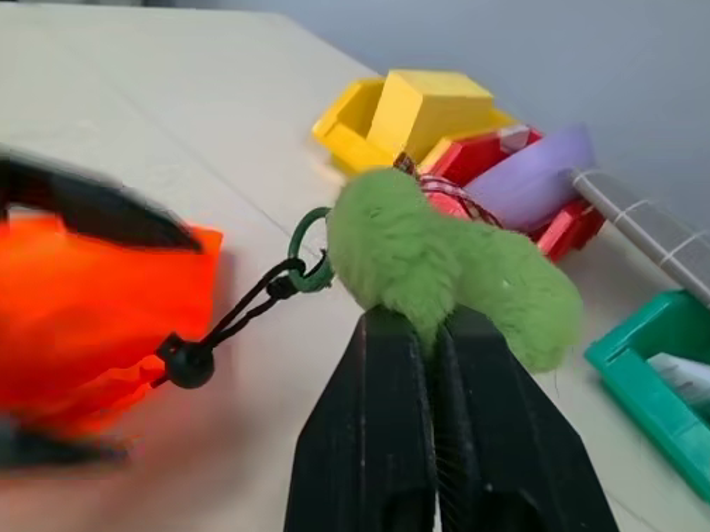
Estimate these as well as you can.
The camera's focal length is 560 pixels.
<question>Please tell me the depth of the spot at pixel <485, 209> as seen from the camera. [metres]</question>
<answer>0.452 m</answer>
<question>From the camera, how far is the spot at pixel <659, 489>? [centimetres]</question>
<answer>31.6 cm</answer>
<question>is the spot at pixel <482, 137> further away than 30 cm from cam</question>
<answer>yes</answer>
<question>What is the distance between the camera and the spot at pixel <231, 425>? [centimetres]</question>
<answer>27.4 cm</answer>
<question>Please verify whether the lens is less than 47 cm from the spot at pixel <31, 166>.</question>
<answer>yes</answer>
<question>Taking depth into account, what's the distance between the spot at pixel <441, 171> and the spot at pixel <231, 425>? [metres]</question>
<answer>0.279 m</answer>
